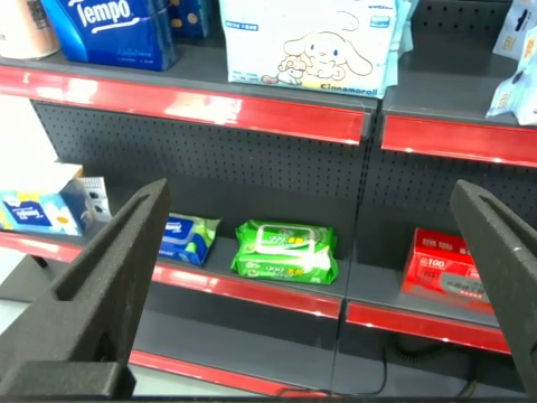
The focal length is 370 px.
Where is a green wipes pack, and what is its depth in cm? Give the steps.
Location: (284, 252)
Edge pixels: (240, 247), (332, 256)
Size in pixels = √((332 − 240)² + (256 − 247)²) = 92 px
Physical size ≈ 17.8 cm
Distance from the camera = focal length × physical size / size in pixels = 370 × 17.8 / 92 = 71.6 cm
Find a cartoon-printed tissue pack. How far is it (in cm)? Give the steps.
Location: (36, 202)
Edge pixels: (33, 167), (33, 231)
Size in pixels = 231 − 167 = 64 px
Physical size ≈ 13.5 cm
Distance from the camera = focal length × physical size / size in pixels = 370 × 13.5 / 64 = 78.0 cm
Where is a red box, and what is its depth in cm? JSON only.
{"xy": [441, 278], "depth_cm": 67.5}
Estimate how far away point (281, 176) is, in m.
0.76
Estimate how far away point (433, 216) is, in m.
0.74
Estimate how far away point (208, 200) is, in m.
0.83
